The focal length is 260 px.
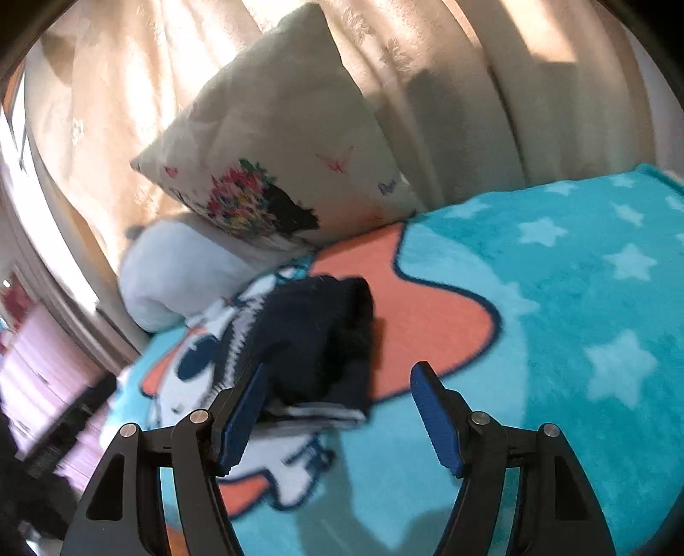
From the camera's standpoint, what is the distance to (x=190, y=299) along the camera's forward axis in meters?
0.405

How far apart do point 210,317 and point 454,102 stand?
49.8cm

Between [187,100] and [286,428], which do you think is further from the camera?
[187,100]

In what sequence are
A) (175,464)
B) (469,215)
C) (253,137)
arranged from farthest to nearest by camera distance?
(469,215) → (253,137) → (175,464)

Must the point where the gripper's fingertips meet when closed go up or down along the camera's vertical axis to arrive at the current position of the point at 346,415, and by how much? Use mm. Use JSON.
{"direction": "down", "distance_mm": 41}

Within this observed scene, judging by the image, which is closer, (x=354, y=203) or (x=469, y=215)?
(x=469, y=215)

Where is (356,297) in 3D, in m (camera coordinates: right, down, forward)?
(0.014, 0.002, 0.200)

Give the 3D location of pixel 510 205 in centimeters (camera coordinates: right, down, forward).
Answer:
(21.6, -11.2, 26.3)

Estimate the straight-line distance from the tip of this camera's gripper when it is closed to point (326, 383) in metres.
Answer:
0.041

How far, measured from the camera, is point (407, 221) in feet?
1.119

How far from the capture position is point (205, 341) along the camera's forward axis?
0.368 meters

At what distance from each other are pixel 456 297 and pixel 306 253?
256 mm

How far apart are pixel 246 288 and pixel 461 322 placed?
1.137 ft

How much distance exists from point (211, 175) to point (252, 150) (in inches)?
2.79

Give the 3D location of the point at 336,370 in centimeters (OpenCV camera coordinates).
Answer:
(-0.1, 5.2, 17.4)

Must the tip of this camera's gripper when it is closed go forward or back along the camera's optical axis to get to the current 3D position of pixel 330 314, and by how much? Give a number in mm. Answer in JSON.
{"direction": "forward", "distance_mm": 67}

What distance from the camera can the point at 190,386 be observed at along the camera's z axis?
29.1 cm

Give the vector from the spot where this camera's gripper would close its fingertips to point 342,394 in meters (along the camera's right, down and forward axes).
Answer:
(0.002, 0.027, 0.032)

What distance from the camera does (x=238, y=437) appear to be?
7.6 cm

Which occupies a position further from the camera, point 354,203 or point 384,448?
point 354,203

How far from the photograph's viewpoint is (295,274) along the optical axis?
0.373m

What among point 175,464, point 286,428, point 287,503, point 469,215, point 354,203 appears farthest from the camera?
point 354,203

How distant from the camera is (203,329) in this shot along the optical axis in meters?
0.400

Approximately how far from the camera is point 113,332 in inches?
40.60

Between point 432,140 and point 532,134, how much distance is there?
0.525 ft

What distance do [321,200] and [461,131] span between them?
8.45 inches

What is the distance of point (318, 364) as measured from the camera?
164 millimetres
